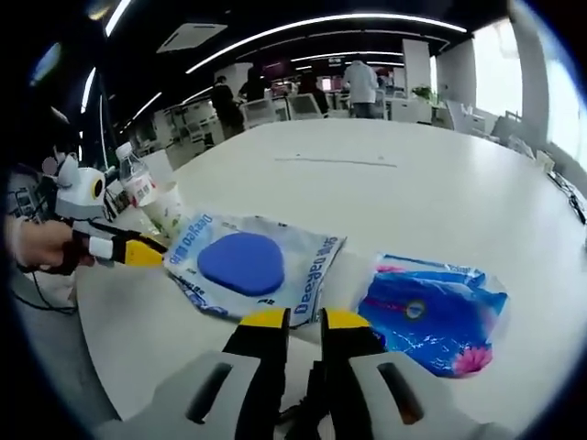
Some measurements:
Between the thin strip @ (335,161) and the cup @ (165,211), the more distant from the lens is the thin strip.
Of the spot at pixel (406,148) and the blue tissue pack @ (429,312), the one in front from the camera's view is the blue tissue pack @ (429,312).
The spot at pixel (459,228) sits 19.6 cm from the camera.
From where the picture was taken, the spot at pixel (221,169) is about 48.6 cm away.
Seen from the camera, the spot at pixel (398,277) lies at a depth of 12.3 cm.
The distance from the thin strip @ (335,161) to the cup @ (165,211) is 33.8 cm.
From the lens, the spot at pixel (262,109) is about 253.7 cm away.
